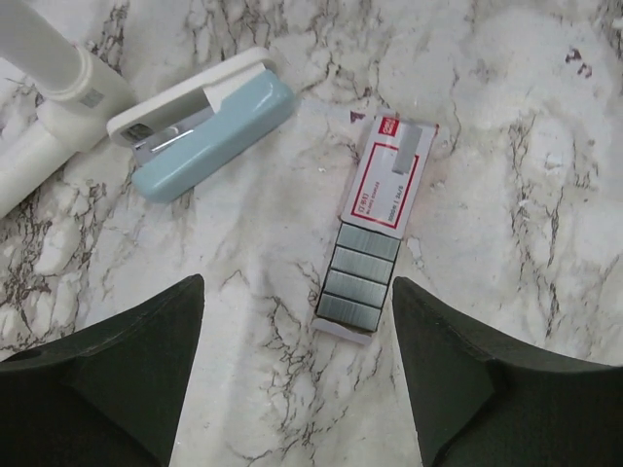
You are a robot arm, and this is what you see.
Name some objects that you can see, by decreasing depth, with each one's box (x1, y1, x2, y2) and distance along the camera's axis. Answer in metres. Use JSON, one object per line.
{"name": "light blue stapler", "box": [107, 48, 295, 202], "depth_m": 0.216}
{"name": "box of staples", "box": [312, 113, 437, 344], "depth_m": 0.210}
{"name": "white stand", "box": [0, 0, 135, 218], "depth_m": 0.195}

